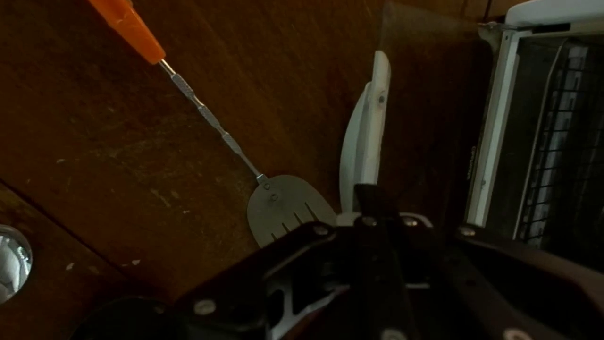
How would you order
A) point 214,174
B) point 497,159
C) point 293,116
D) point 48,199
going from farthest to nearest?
point 497,159, point 293,116, point 214,174, point 48,199

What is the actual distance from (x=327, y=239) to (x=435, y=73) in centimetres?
29.2

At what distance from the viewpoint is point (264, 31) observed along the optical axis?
0.852 ft

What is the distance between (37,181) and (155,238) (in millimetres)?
82

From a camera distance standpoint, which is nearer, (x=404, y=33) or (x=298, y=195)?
(x=298, y=195)

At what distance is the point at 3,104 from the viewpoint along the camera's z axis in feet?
0.650

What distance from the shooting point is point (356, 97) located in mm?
314

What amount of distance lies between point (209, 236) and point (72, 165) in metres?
0.108

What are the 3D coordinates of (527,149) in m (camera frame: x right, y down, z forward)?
(0.249, -0.024, 0.387)

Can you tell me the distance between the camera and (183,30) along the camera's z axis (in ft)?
0.767

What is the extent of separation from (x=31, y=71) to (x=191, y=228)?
0.142 m

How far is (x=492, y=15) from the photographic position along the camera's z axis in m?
0.372

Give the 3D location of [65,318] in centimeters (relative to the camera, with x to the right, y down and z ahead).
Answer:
(-16.6, 10.2, 24.2)

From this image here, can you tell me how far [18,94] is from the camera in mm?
200

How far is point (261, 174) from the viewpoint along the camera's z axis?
28.4 centimetres

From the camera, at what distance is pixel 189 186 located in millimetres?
261

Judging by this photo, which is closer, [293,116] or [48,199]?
[48,199]

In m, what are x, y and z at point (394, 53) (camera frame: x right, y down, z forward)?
(0.083, -0.110, 0.321)

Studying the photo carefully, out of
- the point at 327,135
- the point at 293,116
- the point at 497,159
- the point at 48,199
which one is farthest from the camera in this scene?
the point at 497,159

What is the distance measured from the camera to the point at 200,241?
276mm

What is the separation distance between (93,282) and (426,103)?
33.1 centimetres

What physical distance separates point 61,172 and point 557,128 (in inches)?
18.67

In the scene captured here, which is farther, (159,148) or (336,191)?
(336,191)
